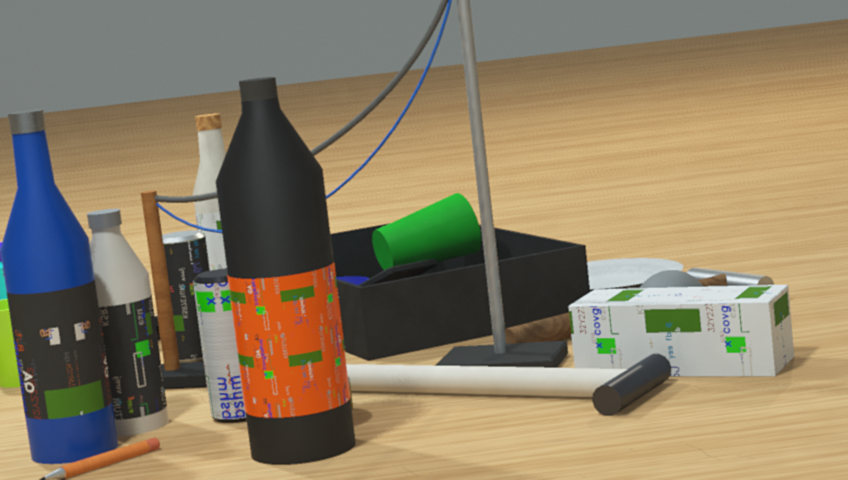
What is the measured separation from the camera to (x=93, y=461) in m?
1.553

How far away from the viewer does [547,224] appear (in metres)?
2.608

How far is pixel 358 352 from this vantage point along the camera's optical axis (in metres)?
1.878

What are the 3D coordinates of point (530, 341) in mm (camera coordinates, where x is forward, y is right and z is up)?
(1814, 104, -100)

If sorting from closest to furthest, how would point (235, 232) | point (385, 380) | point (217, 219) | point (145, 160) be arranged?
point (235, 232)
point (385, 380)
point (217, 219)
point (145, 160)

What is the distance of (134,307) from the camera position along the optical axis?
1.652 m

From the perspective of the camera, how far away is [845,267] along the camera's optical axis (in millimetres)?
2060

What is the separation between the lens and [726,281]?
6.418 feet

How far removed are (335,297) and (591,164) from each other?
175.7cm

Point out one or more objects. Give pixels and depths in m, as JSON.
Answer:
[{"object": "bottle", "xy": [283, 287], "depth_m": 1.481}, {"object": "pen", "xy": [104, 459], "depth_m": 1.560}]

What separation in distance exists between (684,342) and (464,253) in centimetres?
51.8

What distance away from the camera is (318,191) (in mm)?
1494

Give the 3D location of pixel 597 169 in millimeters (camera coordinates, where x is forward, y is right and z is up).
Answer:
(3148, 295, 120)

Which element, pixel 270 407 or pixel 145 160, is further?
pixel 145 160

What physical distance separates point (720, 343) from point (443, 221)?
53.6 cm

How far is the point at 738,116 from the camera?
146.74 inches

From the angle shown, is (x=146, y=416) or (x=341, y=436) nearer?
(x=341, y=436)

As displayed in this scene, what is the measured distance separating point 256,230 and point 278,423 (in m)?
0.159
